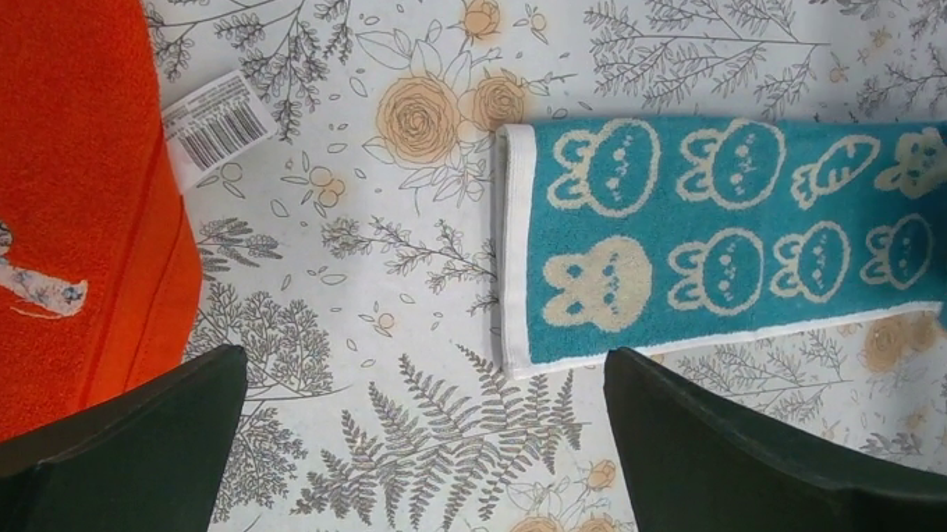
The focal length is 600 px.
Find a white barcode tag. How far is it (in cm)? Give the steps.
Pixel: (216, 120)
Edge pixels: (169, 154), (256, 97)
Size in pixels = √((256 - 169)² + (154 - 97)²) = 104 px
True size ≈ 4.2 cm
Depth = focal length · true size / size in pixels = 600 · 4.2 / 104 = 24.2 cm
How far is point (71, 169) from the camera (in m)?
0.220
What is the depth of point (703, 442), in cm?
9.4
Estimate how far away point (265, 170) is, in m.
0.251
